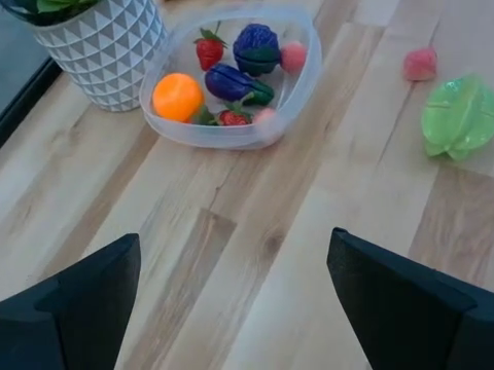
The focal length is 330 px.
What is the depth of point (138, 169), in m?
0.368
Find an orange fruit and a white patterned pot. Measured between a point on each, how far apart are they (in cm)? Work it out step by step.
Orange fruit: pixel (178, 97), depth ≈ 32.9 cm
White patterned pot: pixel (102, 44), depth ≈ 33.2 cm
Difference across the image ≈ 9.3 cm
Depth difference = 33.2 - 32.9 = 0.3 cm
Distance = sqrt(difference across the image^2 + depth difference^2) = sqrt(9.3^2 + 0.3^2) = 9.3 cm
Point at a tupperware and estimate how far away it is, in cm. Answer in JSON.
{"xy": [287, 19], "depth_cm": 33.5}
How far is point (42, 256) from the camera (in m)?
0.354
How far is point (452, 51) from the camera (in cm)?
31.5
